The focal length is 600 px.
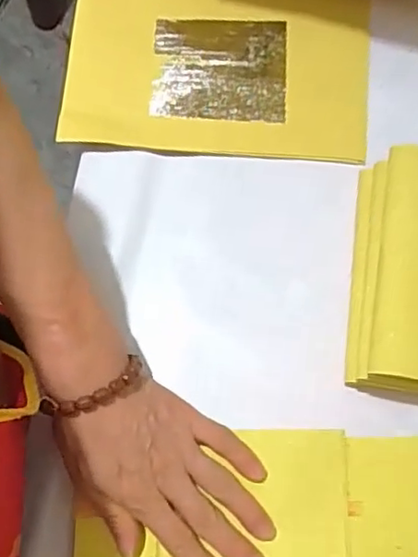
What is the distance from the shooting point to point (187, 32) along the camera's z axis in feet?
1.648

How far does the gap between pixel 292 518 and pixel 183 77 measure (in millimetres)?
335

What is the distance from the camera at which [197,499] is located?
341mm

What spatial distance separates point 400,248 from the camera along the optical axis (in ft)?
1.339

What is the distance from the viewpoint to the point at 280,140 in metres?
0.468

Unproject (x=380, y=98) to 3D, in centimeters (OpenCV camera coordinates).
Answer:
(13.3, -13.7, 48.2)

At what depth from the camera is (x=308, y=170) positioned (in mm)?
464

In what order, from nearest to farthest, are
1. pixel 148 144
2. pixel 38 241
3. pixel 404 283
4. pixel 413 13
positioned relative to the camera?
pixel 38 241
pixel 404 283
pixel 148 144
pixel 413 13

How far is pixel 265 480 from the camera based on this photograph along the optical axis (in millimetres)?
357

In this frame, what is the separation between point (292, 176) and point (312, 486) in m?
0.229

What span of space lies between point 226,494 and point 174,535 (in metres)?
0.038

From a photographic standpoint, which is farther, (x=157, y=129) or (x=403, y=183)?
(x=157, y=129)

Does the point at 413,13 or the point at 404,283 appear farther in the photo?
the point at 413,13

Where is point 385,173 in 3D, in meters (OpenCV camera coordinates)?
(0.121, -0.071, 0.424)

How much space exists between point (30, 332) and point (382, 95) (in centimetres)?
32.8

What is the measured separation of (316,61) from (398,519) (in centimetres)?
34.2

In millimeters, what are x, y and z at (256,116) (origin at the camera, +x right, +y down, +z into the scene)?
(36, -121, 474)

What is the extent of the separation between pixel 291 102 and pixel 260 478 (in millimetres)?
283

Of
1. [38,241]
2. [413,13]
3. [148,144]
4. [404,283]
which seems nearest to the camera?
[38,241]

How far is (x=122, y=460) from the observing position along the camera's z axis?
0.327 m

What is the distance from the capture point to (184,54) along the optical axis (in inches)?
19.39

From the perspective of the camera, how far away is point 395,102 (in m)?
0.480
